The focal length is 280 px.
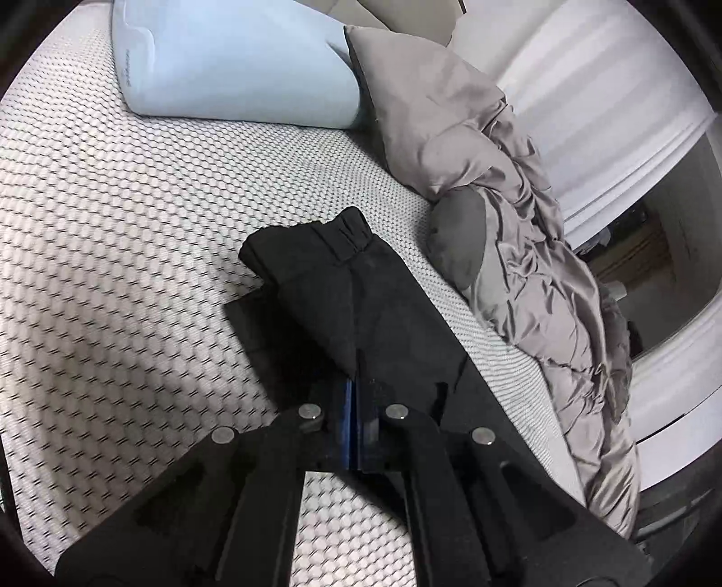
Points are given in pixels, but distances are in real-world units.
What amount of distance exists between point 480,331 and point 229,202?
0.40 metres

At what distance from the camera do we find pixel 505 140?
1.668 feet

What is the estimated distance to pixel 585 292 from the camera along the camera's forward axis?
1.793 feet

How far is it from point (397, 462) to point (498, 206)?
0.52m

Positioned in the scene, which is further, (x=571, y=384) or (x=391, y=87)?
(x=571, y=384)

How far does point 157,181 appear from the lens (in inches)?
6.15

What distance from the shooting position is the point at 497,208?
1.530ft

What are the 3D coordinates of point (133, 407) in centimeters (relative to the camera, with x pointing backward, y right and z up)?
(-9.3, -10.5, -5.8)

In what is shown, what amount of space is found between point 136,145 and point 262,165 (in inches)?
5.25

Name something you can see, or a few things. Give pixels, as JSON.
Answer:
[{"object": "black pants", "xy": [361, 312]}, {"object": "honeycomb-patterned bed", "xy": [113, 226]}]

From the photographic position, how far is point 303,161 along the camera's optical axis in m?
0.32

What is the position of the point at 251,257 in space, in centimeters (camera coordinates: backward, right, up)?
(-13.8, -5.3, 1.5)

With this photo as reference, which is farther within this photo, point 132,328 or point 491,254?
point 491,254

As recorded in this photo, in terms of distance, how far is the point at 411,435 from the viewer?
68 millimetres

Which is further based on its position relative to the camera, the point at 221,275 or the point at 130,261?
the point at 221,275

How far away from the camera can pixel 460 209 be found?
411 millimetres

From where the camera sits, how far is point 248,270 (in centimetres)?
18.4

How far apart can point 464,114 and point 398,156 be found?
0.22 m
